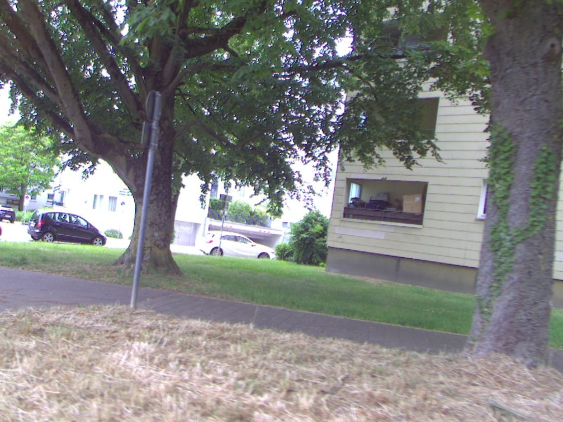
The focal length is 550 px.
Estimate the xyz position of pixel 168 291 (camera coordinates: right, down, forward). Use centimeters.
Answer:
(-217, 149, 1034)

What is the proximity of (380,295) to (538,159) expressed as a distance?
904cm

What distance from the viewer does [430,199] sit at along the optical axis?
18.4m

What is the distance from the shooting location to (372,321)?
9.52 m

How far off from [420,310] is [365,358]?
6592mm

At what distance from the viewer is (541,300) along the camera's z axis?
543 cm

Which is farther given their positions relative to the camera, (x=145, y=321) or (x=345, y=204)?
(x=345, y=204)

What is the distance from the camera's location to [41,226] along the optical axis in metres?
24.3

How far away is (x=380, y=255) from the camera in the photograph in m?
19.2

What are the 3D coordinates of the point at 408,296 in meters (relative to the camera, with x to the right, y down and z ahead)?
(3.13, 2.10, 14.56)

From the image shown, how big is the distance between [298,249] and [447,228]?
29.0 feet

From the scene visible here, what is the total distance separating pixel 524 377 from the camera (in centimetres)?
514

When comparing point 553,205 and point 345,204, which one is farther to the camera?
point 345,204

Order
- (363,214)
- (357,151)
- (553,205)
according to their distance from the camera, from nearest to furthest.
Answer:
(553,205)
(357,151)
(363,214)

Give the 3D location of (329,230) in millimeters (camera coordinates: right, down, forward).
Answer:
(1969, 802, 24226)

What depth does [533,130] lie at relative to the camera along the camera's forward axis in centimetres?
543

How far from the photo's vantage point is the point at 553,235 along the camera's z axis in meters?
5.45

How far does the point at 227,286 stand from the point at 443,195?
30.3 ft

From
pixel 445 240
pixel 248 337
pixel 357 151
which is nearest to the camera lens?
pixel 248 337

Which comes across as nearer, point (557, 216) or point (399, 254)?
point (557, 216)

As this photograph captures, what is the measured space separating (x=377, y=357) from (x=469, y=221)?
12.7 m

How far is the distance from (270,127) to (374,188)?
8.37 m

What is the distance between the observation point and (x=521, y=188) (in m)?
5.45
